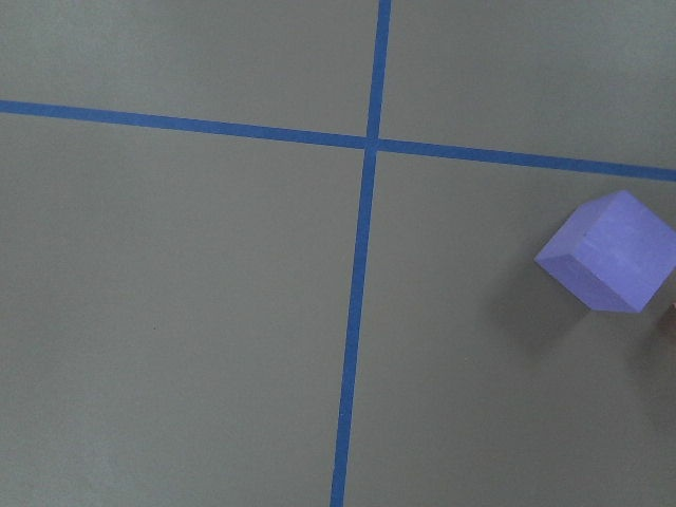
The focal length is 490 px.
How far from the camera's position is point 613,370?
0.381 meters

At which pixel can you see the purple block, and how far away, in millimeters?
(609,250), 327 millimeters

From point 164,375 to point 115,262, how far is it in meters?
0.095

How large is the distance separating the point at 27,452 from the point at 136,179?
0.223 meters

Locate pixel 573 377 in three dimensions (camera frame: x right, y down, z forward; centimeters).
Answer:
(18.2, 9.5, 38.0)

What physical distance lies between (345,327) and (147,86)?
9.75 inches

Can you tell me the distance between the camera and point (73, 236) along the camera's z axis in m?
0.380

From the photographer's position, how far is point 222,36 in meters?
0.394

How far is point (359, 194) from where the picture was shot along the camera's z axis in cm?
38.6

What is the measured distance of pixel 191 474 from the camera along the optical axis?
1.212 feet

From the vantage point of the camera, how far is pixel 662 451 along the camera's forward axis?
0.378 metres

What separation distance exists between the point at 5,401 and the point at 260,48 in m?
0.338

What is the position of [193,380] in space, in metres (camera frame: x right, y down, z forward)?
(-0.110, 0.095, 0.374)

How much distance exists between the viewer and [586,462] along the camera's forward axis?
0.376 metres

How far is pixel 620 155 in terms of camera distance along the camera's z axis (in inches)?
15.47
